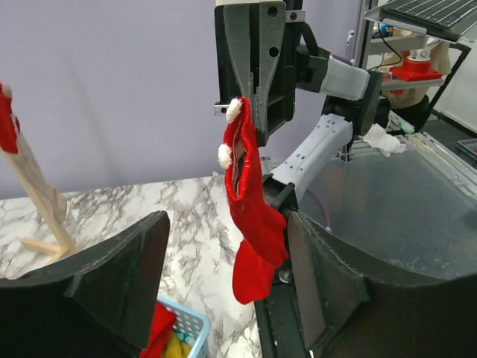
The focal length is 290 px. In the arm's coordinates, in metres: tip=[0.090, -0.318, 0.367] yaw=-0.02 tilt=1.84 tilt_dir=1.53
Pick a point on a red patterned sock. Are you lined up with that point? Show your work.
Red patterned sock: at (246, 178)
Going straight down, the gripper lands: below the image
Offset right in the image ≈ 0.011 m
Offset up in the image ≈ 0.014 m
Image right, in the arm's axes = (cos(yaw), sin(yaw)) = (cos(-0.02), sin(-0.02)) = (1.000, -0.020)
Image up, in the arm's axes = (-sin(yaw), cos(yaw)) = (0.020, 1.000)
Move = offset right × image right + offset up × image up = 0.011 × (1.000, -0.020) + 0.014 × (0.020, 1.000) = (0.011, 0.014) m
Goal = tip + move = (0.090, -0.318) + (0.011, 0.014) = (0.101, -0.304) m
Length of the move = √(0.011² + 0.014²) = 0.018 m
Lined up (within 0.02 m)? 0.018 < 0.02, so yes
